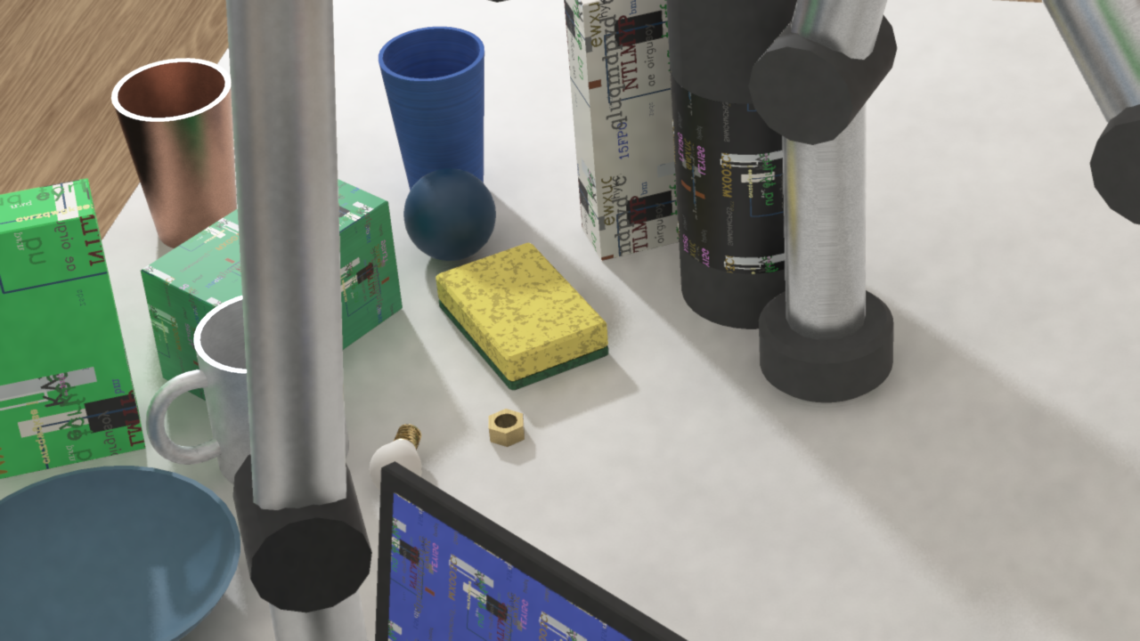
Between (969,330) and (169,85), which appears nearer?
(969,330)

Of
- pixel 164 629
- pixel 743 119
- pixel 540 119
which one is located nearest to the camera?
pixel 164 629

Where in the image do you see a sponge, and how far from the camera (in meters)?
(522, 316), 1.442 meters

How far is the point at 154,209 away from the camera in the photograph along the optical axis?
155.1cm

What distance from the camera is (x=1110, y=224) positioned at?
4.977 feet

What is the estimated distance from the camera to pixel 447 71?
1.572 metres

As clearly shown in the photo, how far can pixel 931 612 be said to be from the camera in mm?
1256

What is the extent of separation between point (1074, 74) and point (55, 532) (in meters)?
0.747

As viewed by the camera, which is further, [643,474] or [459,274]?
[459,274]

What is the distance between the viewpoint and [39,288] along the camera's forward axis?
1.327 metres

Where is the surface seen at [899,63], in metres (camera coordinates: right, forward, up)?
(0.224, 1.685, 0.174)

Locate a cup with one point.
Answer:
(180, 143)

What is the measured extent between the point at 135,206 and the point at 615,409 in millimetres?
389

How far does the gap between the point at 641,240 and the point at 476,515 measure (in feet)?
1.716

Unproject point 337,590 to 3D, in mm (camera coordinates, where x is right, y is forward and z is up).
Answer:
(-105, 1123, -122)

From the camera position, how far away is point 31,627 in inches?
50.68

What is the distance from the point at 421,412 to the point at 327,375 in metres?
0.348

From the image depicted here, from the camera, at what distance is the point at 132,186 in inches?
133.09

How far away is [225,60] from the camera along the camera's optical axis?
5.746 feet
